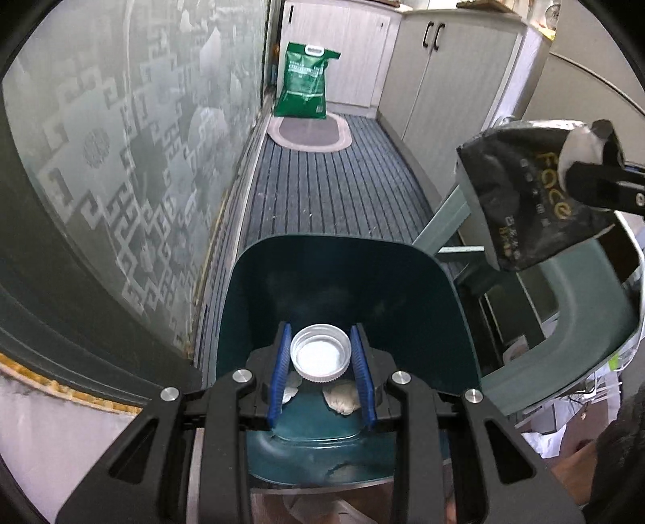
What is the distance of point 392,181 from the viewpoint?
2.806 feet

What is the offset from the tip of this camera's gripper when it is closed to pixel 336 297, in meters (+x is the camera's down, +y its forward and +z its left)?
(0.006, 0.197, -0.021)

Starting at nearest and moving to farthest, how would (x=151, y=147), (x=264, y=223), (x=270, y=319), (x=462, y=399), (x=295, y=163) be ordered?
(x=462, y=399)
(x=151, y=147)
(x=270, y=319)
(x=264, y=223)
(x=295, y=163)

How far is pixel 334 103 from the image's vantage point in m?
1.181

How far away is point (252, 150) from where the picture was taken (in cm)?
67.8

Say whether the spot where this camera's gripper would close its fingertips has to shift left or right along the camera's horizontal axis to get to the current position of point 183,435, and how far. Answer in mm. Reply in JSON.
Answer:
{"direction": "left", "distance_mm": 43}

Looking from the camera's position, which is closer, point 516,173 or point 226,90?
point 516,173

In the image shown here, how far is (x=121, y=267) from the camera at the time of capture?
14.8 cm

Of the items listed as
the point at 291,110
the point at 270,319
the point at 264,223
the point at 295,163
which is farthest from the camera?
the point at 291,110

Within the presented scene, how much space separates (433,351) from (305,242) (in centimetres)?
19.0

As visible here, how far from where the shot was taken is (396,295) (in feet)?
1.028

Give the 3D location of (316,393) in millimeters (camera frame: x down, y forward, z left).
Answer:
(225, 402, 7)

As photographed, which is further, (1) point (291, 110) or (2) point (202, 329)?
(1) point (291, 110)

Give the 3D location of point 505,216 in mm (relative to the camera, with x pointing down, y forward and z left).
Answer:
(-19, 73, -70)

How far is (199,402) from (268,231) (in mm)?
583

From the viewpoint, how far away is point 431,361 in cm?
25.6

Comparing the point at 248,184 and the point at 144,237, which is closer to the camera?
the point at 144,237

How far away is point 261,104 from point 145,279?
87.2cm

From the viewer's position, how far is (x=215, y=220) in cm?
41.9

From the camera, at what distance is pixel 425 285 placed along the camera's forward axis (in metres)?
0.271

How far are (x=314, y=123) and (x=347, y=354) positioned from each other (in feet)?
3.978

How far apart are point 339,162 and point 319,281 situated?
718mm

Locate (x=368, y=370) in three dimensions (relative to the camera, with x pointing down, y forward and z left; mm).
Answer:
(38, 86, -18)

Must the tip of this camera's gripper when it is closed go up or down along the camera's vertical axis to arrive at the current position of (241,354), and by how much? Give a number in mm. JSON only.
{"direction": "down", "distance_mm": 57}

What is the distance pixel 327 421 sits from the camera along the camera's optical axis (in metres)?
0.376

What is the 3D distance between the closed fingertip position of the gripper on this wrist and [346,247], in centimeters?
14.6

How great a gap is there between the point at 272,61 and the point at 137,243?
1.377 meters
